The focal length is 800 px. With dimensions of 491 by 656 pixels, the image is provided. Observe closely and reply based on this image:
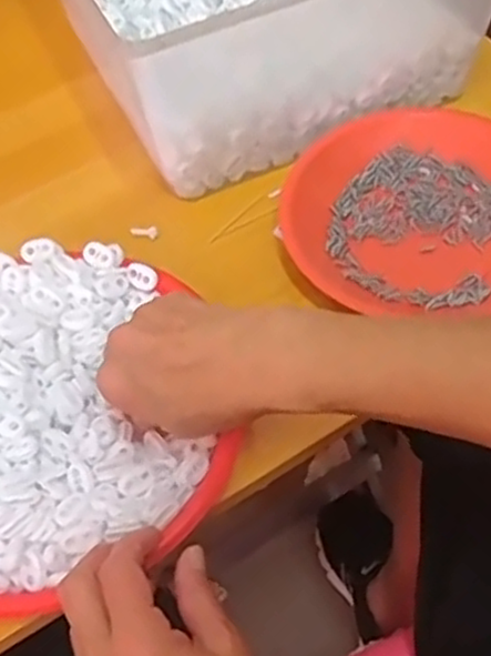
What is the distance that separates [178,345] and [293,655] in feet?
2.03

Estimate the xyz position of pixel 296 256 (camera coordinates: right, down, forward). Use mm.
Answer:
(34, -44, 528)

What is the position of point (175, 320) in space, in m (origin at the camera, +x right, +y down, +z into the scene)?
(-0.036, -0.002, 0.416)

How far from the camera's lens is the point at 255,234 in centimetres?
59.9

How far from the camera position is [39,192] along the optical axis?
0.62 metres

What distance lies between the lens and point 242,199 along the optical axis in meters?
0.60

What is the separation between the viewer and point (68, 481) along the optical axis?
17.52 inches

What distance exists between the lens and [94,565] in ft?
1.26

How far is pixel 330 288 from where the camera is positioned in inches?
20.28

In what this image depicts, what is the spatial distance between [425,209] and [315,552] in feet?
1.61

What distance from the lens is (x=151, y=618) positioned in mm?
353

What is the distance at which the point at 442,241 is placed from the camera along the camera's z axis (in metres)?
0.56

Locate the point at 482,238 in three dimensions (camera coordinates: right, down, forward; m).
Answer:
(0.164, -0.060, 0.554)

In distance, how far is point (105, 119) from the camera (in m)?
0.65
